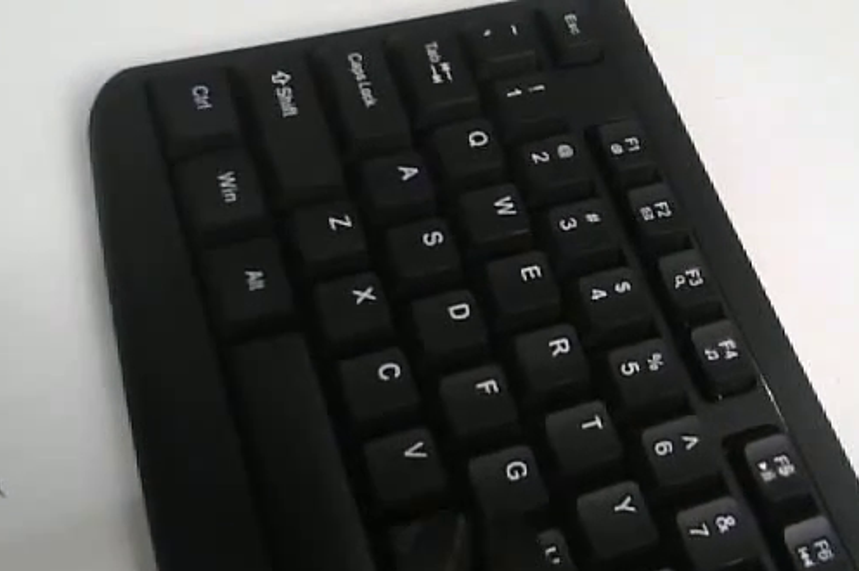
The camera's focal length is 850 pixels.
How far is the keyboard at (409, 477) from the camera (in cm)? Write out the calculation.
Physical size: about 14.6 cm
Edge pixels: (149, 523), (819, 405)
Size in pixels = sqrt((819 - 149)^2 + (523 - 405)^2) = 680 px
Distance = focal length * physical size / size in pixels = 850 * 14.6 / 680 = 18.2 cm
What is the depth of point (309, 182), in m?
0.193
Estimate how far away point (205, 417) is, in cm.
17.6
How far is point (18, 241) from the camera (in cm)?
19.8
